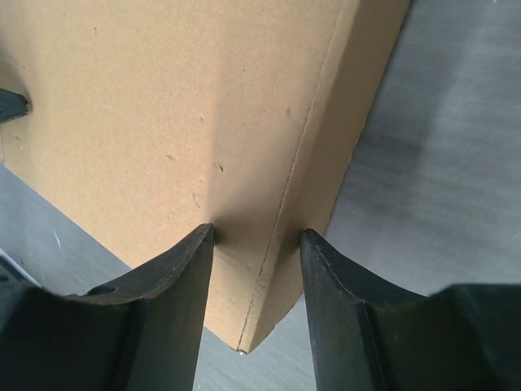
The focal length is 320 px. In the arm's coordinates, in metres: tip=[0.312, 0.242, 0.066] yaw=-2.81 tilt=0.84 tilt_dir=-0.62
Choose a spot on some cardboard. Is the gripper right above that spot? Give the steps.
Cardboard: at (183, 113)
Going straight down, the gripper lands at: (255, 233)
Gap right in the picture: about -0.031 m
Gap up in the picture: about 0.055 m
Picture right, in the arm's axes = (cos(yaw), sin(yaw)) = (cos(-2.81), sin(-2.81)) = (-0.946, -0.326)
Picture up, in the arm's axes = (-sin(yaw), cos(yaw)) = (0.326, -0.946)
Move = gap right * picture right + gap up * picture up = -0.031 * (-0.946, -0.326) + 0.055 * (0.326, -0.946) = (0.047, -0.042) m
Goal = tip + move = (0.312, 0.242) + (0.047, -0.042) = (0.359, 0.200) m
Distance to move = sqrt(0.047^2 + (-0.042)^2) = 0.063 m
Lined up (within 0.02 m)? 0.063 >= 0.02, so no
